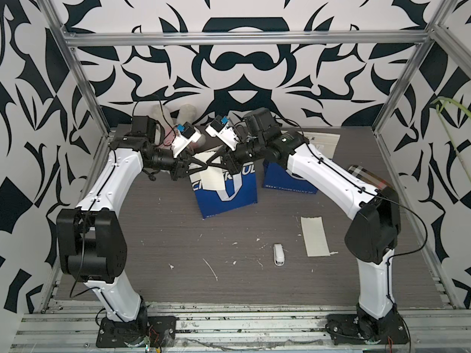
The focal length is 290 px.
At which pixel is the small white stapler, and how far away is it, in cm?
(279, 258), 84.7 cm
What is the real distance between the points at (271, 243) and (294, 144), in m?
0.409
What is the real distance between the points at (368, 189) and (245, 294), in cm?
48.6
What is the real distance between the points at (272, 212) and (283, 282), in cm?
22.7
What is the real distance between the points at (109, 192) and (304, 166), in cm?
37.9
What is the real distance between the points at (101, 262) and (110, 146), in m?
0.248
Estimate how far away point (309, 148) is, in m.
0.611
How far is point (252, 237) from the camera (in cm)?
92.0
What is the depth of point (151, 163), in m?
0.725
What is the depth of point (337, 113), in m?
1.224
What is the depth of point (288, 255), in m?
0.887
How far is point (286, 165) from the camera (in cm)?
63.4
